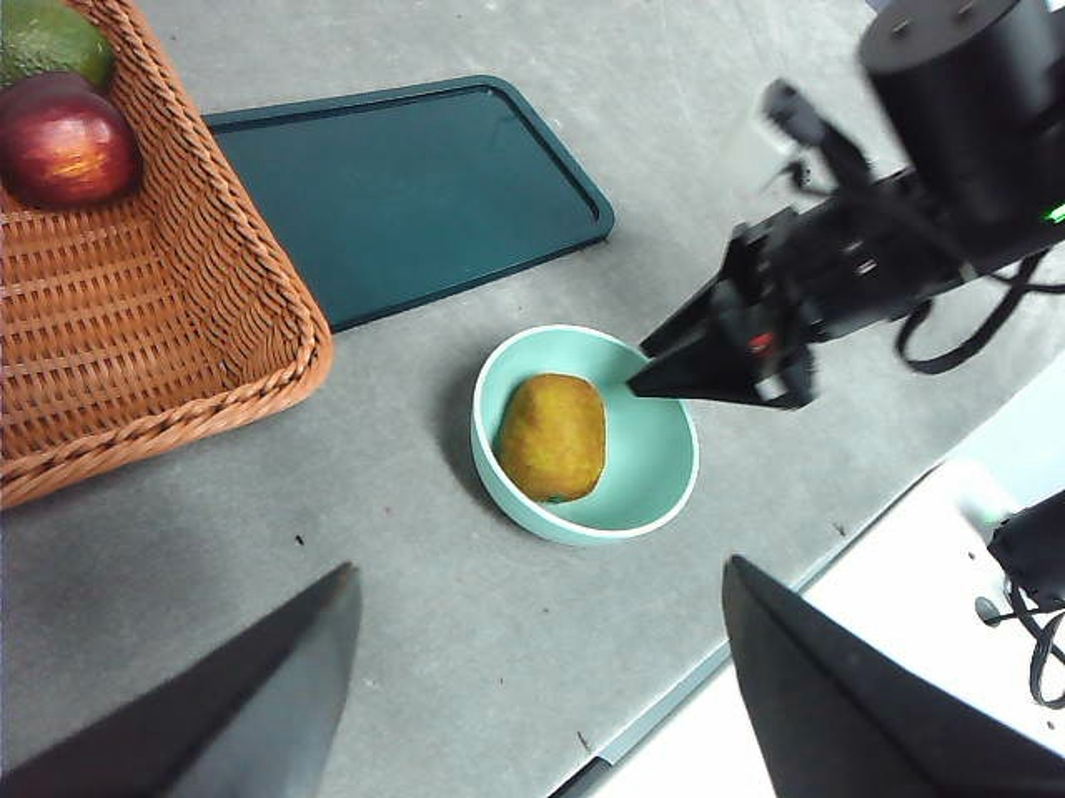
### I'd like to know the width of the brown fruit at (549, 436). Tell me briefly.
Best guess: 55 mm.

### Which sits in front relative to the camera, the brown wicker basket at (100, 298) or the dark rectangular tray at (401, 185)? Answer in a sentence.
It's the brown wicker basket.

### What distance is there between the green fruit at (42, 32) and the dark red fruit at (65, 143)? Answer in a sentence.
I get 71 mm.

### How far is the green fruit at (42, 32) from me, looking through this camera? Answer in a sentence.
It's about 362 mm away.

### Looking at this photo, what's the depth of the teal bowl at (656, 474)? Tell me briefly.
401 mm.

